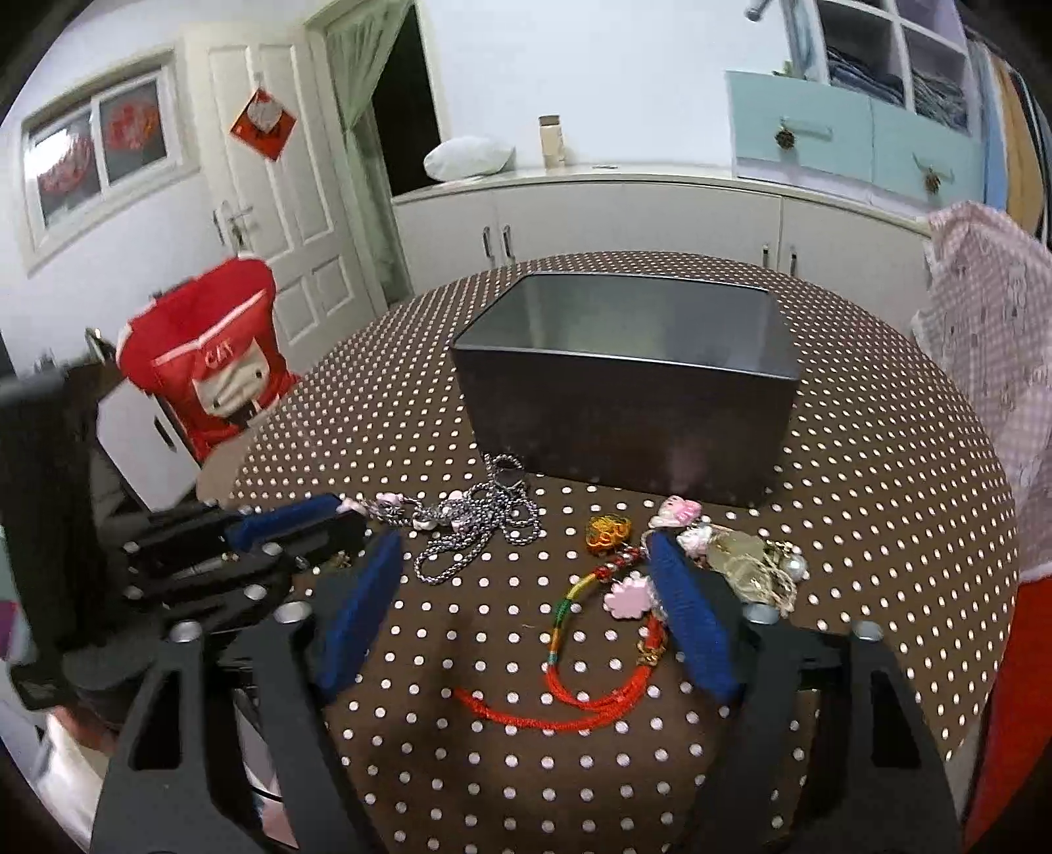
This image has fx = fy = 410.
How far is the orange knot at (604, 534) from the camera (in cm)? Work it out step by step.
Actual span ≈ 1.9 cm
Edges: (585, 537), (632, 531)
Span in the image = √((632 - 585)² + (537 - 531)²) = 47 px
Distance from the camera = focal length × actual span / span in the image = 410 × 1.9 / 47 = 16.6 cm
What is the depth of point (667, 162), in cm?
107.0
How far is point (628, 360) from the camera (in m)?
0.14
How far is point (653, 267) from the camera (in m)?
0.41
